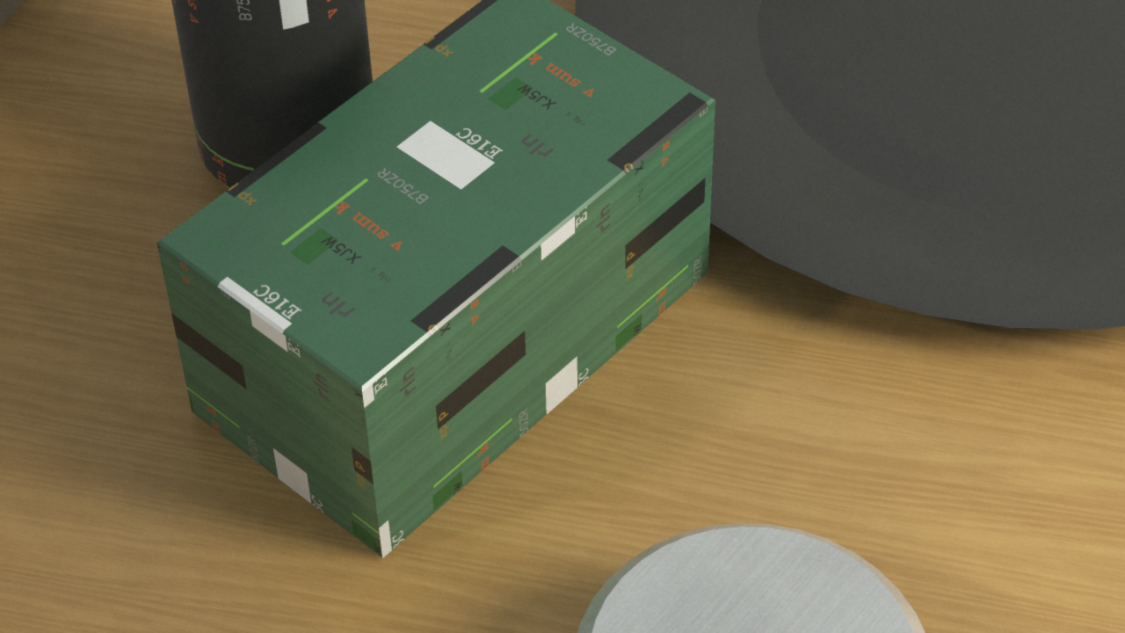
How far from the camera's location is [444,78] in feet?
2.145

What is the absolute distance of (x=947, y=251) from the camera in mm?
690

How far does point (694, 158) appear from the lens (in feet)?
2.154

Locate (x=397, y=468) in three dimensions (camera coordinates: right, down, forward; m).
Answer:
(-0.041, 0.038, 0.619)

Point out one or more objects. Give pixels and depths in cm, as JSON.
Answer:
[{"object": "box", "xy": [442, 261], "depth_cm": 61.2}]

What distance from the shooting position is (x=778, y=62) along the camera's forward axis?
75.1cm

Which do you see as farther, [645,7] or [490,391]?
[645,7]

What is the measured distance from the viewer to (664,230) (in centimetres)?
66.5

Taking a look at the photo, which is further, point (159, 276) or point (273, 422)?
point (159, 276)

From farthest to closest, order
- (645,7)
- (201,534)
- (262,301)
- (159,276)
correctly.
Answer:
1. (645,7)
2. (159,276)
3. (201,534)
4. (262,301)

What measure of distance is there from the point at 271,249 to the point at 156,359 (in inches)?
3.31

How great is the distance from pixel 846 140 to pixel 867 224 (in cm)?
4.1

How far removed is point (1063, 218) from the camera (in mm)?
707

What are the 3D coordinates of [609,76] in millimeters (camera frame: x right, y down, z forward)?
(12, -63, 653)

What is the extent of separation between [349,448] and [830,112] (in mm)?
205

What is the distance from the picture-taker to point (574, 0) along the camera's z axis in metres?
0.776

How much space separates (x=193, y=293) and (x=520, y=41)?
114 millimetres

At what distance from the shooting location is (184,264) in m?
0.615
